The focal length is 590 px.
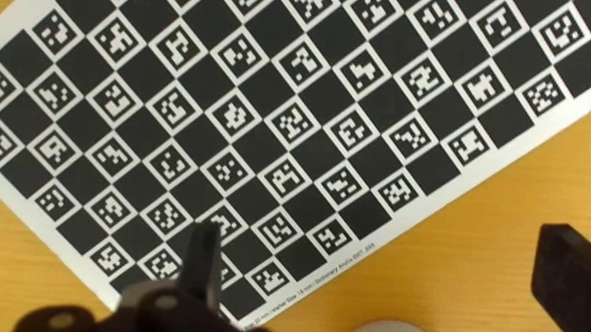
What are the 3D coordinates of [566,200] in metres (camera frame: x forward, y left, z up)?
(0.301, -0.135, -0.017)

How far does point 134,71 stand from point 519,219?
20.4cm

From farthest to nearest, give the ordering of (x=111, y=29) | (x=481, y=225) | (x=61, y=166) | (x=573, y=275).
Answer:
(x=481, y=225)
(x=61, y=166)
(x=111, y=29)
(x=573, y=275)

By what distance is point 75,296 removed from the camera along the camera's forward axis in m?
0.323

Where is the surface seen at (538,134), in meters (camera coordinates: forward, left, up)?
(0.283, -0.115, 0.015)

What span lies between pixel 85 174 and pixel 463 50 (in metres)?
0.189

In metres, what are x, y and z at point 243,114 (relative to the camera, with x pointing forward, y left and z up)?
(0.277, 0.025, 0.025)

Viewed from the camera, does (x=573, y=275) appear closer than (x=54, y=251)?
Yes

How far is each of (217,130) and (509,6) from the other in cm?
14.3

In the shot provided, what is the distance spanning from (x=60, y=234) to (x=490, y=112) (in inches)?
8.71

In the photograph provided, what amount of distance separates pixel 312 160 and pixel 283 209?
3.0 centimetres

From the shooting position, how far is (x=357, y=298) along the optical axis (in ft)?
1.048

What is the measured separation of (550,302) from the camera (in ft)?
0.507

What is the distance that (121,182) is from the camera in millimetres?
288

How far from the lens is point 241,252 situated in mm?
303

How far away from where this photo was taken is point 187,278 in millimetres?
127

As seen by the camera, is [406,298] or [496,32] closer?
[496,32]

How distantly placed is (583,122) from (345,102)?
0.116 m

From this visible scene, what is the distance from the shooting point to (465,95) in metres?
0.276

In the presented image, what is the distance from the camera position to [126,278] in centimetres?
30.7

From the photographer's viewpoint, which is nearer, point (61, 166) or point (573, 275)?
point (573, 275)

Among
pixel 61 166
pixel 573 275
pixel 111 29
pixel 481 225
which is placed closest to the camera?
pixel 573 275

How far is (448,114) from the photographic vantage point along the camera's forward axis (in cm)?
27.9
